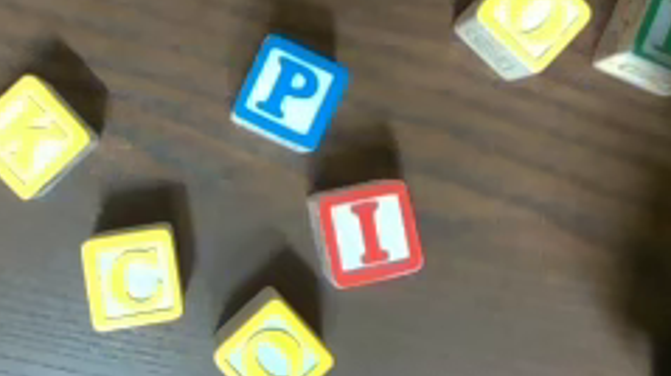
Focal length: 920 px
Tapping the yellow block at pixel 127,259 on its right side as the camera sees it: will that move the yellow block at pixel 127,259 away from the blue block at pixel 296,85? Yes
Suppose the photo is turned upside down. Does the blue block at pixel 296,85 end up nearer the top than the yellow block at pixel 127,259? No
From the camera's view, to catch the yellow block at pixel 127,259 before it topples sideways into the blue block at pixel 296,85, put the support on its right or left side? Right
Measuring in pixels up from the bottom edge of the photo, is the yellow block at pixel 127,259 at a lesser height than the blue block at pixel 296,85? Yes
